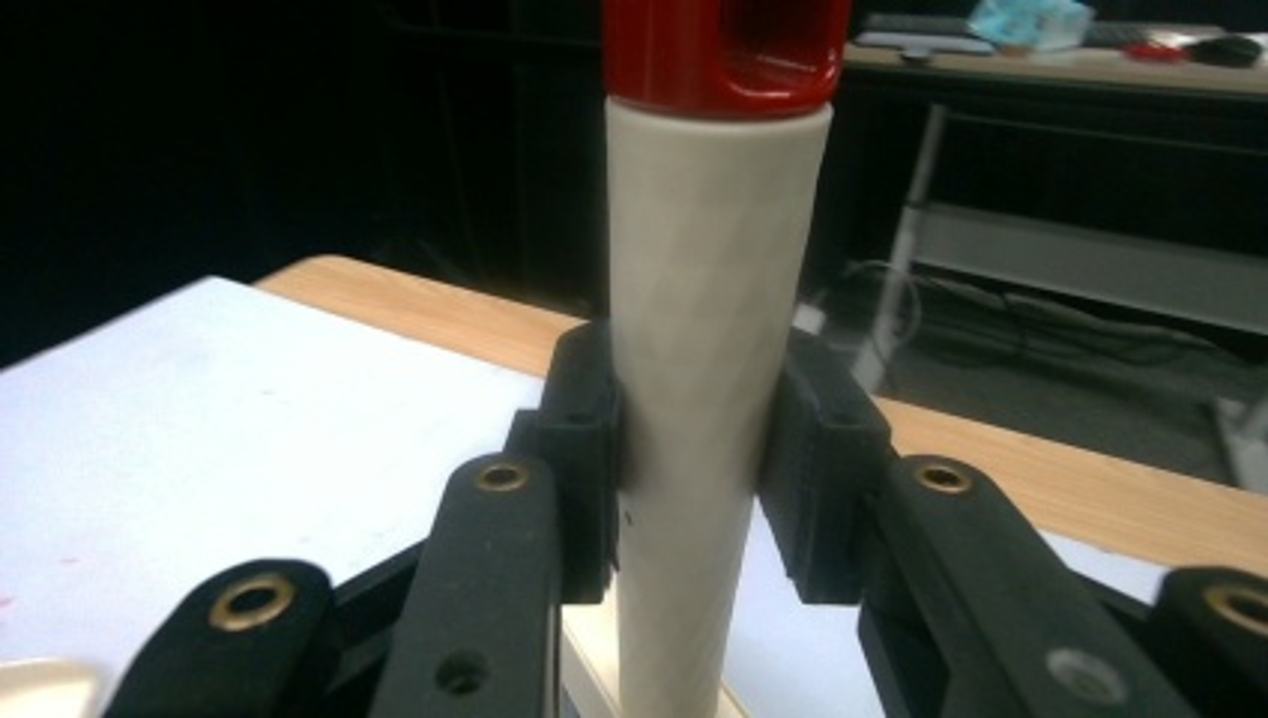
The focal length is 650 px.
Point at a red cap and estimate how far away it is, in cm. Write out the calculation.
Position in the image: (707, 58)
Opposite edges: (605, 58), (841, 58)
Size in pixels = 841 - 605 = 236 px
Physical size ≈ 2.4 cm
Distance from the camera = focal length * physical size / size in pixels = 650 * 2.4 / 236 = 6.6 cm
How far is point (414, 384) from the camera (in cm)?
38.3
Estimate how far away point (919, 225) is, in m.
1.403
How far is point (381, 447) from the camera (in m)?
0.339
